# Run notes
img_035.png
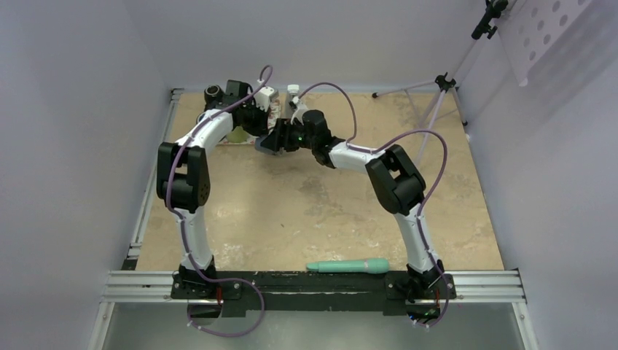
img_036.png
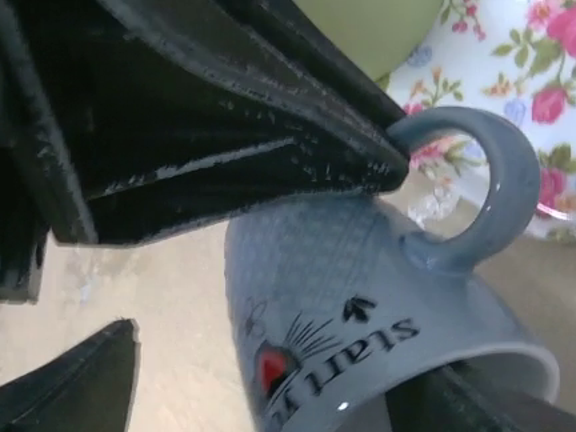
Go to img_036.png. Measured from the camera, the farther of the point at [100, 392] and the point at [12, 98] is the point at [100, 392].
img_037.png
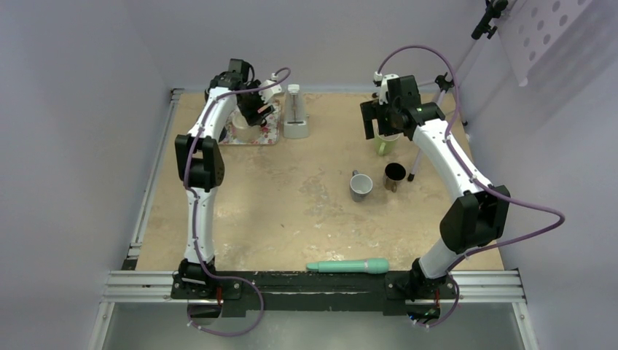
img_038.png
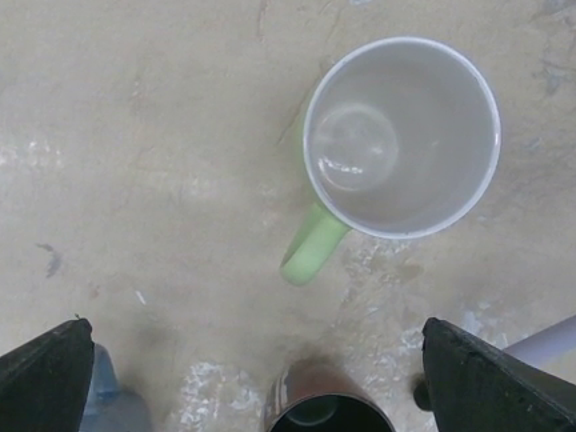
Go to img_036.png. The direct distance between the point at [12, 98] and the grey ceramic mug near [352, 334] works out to 0.074 m.
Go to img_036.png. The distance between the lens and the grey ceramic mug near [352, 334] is 0.115 m.
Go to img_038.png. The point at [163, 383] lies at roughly 0.340 m from the camera.
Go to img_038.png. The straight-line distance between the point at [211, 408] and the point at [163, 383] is 0.033 m.
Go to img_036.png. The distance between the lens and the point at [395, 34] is 0.247 m.
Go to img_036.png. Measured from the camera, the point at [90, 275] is 0.394 m away.
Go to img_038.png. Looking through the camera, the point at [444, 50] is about 0.238 m away.
